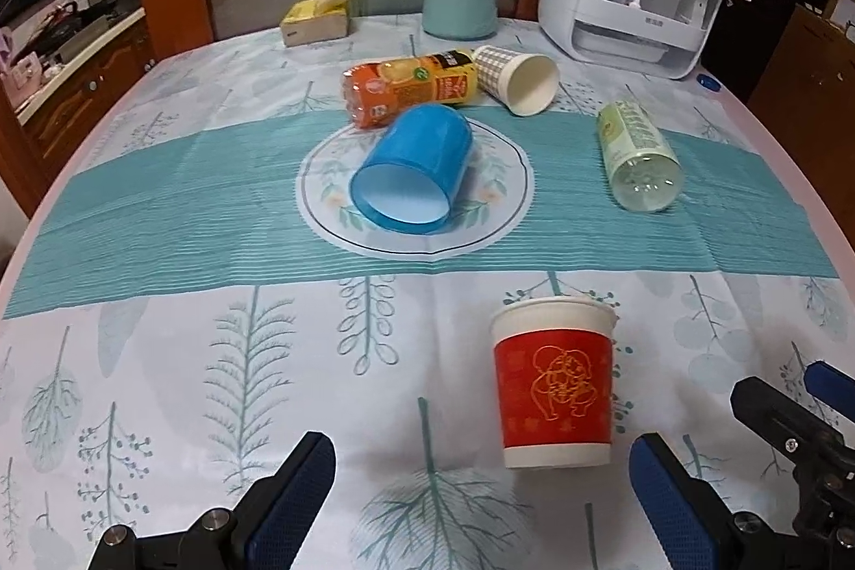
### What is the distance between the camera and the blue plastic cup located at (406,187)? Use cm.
About 25 cm.

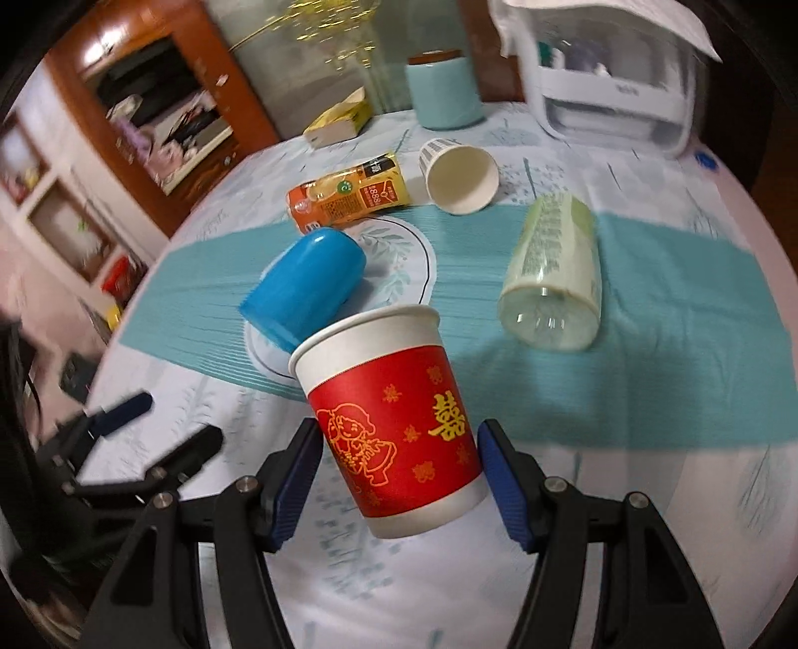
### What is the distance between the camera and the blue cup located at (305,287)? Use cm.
About 22 cm.

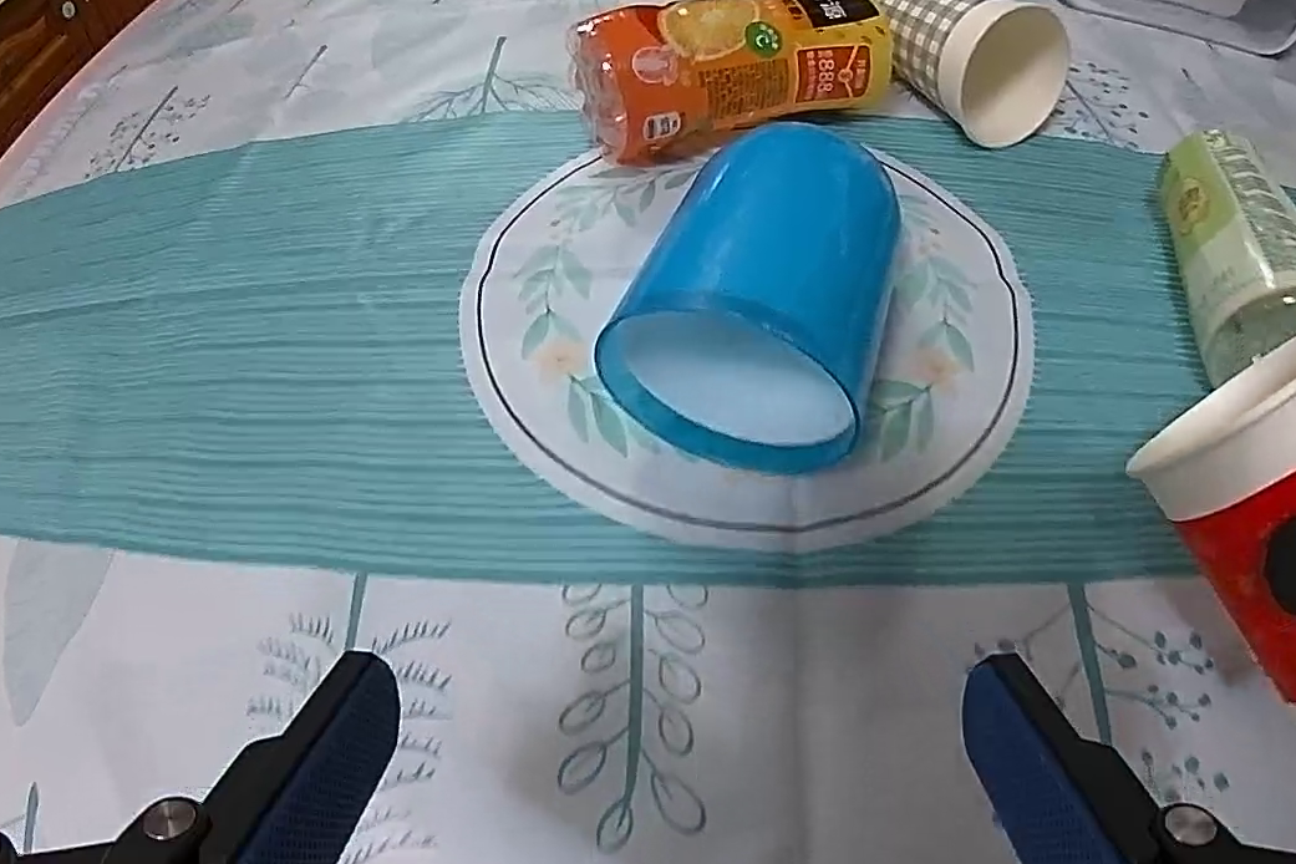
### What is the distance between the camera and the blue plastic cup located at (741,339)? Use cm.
About 18 cm.

